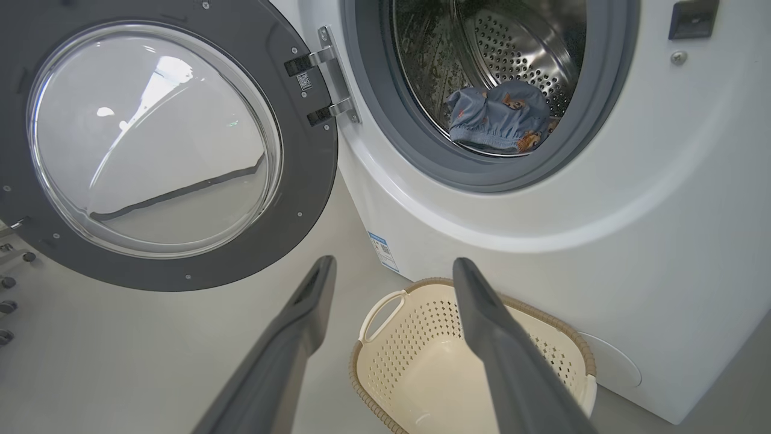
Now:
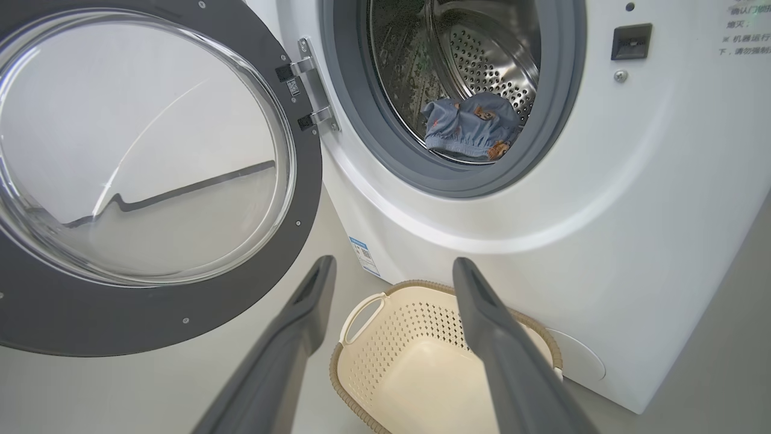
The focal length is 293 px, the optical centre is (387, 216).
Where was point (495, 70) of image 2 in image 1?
[523, 57]
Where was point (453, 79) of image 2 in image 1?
[477, 68]
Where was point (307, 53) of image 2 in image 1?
[327, 42]
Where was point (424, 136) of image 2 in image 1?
[448, 127]
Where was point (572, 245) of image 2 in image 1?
[613, 245]
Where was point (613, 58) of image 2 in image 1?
[671, 37]
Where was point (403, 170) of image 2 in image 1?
[426, 164]
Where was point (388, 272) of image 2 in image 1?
[408, 269]
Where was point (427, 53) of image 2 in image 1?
[450, 40]
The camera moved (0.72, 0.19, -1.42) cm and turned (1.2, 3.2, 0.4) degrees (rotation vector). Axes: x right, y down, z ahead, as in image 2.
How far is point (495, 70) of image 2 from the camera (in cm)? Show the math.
Match in image 1: (523, 57)
Lens distortion: small
Without the rotation = (523, 57) rotated by (-1.2, -3.2, -0.4) degrees = (501, 68)
Parallax in x = 501 - 495 = 6 px, too small to triangulate
Estimated depth ≈ 55.8 cm
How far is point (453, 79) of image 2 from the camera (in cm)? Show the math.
Match in image 1: (477, 68)
Lens distortion: small
Without the rotation = (477, 68) rotated by (-1.2, -3.2, -0.4) degrees = (458, 77)
Parallax in x = 458 - 453 = 5 px, too small to triangulate
Estimated depth ≈ 57.4 cm
